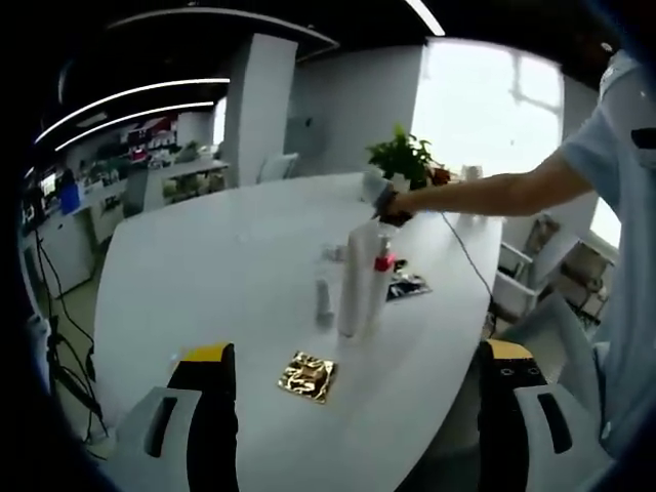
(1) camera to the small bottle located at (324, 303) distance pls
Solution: 0.34 m.
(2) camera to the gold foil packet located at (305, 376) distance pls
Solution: 0.24 m.
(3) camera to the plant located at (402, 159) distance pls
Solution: 1.01 m.
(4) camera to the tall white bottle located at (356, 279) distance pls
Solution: 0.23 m.
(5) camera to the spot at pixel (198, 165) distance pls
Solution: 1.94 m.
